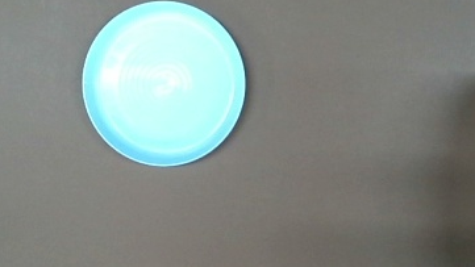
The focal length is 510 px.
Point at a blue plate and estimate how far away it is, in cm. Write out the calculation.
Position in the image: (163, 67)
Opposite edges: (127, 11), (200, 157)
Span in pixels = sqrt((200 - 127)^2 + (157 - 11)^2) = 163 px
True span ≈ 18.4 cm
Distance = focal length * true span / span in pixels = 510 * 18.4 / 163 = 57.6 cm
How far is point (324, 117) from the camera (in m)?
0.59
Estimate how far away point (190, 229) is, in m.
0.61
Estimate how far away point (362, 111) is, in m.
0.59
